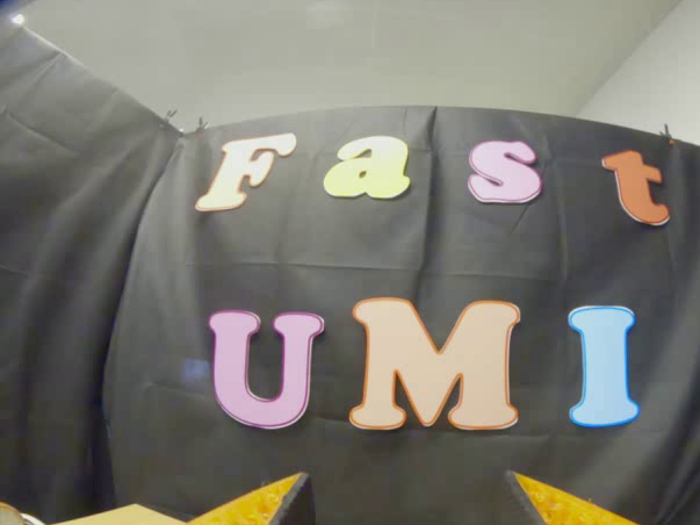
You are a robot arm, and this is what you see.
shallower of the spot at pixel x=287, y=134 and the spot at pixel x=405, y=267 = The spot at pixel x=405, y=267
camera range to the spot at pixel x=171, y=266 = 98.2 centimetres
measured depth of the spot at pixel x=353, y=151 = 100.2 centimetres
camera range to the spot at pixel x=117, y=344 = 91.8 centimetres
distance from camera to the spot at pixel x=584, y=220 = 76.3 centimetres
